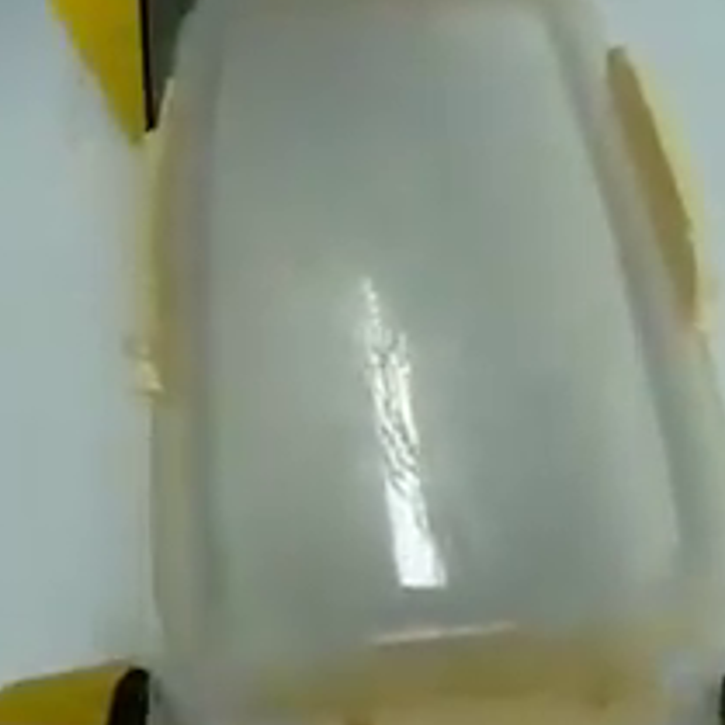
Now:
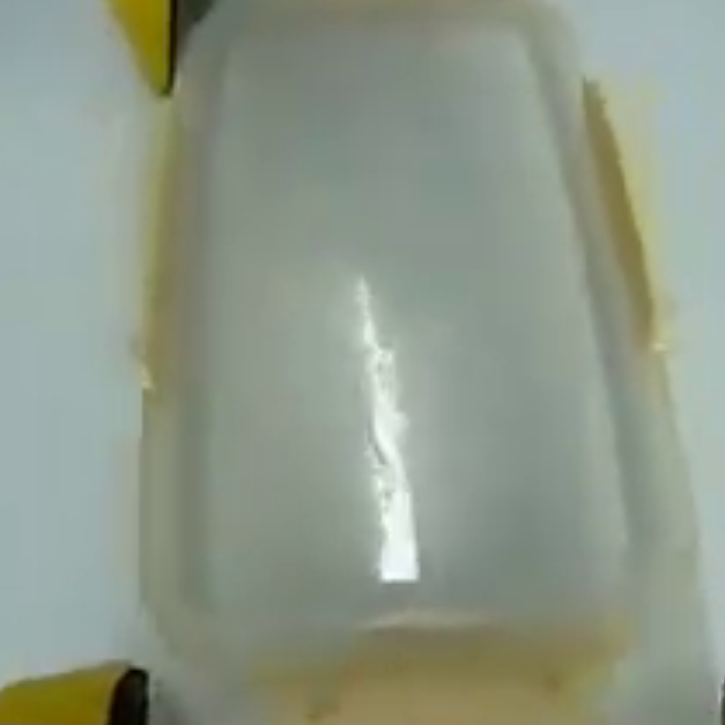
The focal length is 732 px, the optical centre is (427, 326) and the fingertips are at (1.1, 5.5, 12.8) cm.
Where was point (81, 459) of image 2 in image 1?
[74, 456]
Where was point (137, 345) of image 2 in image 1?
[134, 343]
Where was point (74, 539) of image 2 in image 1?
[70, 539]
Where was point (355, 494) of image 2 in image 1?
[371, 497]
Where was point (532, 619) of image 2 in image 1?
[568, 628]
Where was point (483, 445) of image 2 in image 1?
[507, 443]
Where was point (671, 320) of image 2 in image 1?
[713, 300]
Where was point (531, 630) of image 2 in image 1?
[567, 640]
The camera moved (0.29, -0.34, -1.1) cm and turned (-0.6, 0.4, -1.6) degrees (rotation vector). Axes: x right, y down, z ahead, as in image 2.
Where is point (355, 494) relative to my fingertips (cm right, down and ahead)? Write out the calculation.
Same point in image 1: (371, 497)
Lens distortion: small
Corrected for the turn = (371, 497) rotated by (0.6, -0.4, 1.6) degrees = (361, 487)
Parallax in y = 487 - 494 = -7 px, too small to triangulate
Depth ≈ 14.6 cm
Right of the camera = (x - centre x) × depth / focal length = (355 - 427) × 14.6 / 732 = -1.4 cm
Down from the camera = (y - centre y) × depth / focal length = (494 - 326) × 14.6 / 732 = 3.4 cm
From the fingertips = (right, down, depth) - fingertips = (-1.4, 3.4, 14.6) - (1.1, 5.5, 12.8) = (-2.5, -2.1, 1.8) cm
Is that point where the fingertips would close? no
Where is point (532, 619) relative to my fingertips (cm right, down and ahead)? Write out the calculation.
Same point in image 1: (568, 628)
Lens distortion: too large to triangulate
Depth ≈ 13.7 cm
Right of the camera ≈ 2.1 cm
Down from the camera ≈ 5.8 cm
From the fingertips = (right, down, depth) - fingertips = (2.1, 5.8, 13.7) - (1.1, 5.5, 12.8) = (1.0, 0.3, 0.9) cm
Is that point where the fingertips would close? maybe
